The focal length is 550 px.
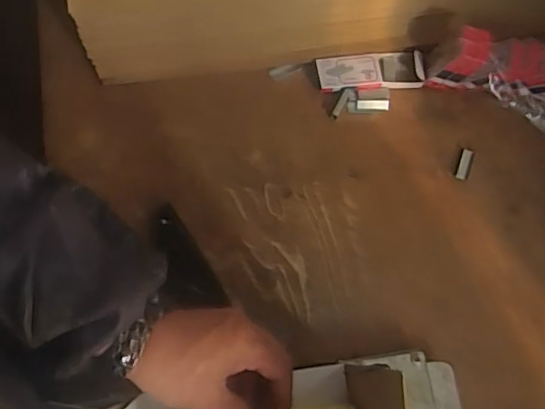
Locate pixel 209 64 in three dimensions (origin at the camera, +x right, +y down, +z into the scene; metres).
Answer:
(-0.067, -0.149, 0.583)

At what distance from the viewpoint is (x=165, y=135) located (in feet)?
1.858

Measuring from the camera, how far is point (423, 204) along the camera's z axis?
575 millimetres

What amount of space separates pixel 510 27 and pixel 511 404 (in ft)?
1.322

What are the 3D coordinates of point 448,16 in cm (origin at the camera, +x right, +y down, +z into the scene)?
(19.1, -20.4, 59.4)

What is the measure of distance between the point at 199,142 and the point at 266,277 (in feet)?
0.513

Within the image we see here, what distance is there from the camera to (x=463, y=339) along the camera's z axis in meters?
0.529

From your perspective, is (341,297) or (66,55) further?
(66,55)

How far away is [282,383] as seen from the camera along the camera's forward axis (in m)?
0.409

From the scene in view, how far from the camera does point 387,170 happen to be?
58.3cm

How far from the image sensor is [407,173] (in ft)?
1.916

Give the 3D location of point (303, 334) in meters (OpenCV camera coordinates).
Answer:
(0.030, 0.126, 0.531)

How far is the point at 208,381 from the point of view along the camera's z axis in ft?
1.222

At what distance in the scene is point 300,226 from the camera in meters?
0.559

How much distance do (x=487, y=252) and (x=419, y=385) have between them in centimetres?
15.9

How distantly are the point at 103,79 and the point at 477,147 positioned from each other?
40.9cm

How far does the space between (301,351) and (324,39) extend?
1.082 ft

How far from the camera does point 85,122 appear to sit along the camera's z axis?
56.6 cm

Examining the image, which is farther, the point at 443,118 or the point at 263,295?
the point at 443,118

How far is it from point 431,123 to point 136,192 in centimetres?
32.3

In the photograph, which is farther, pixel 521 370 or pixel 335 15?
pixel 335 15
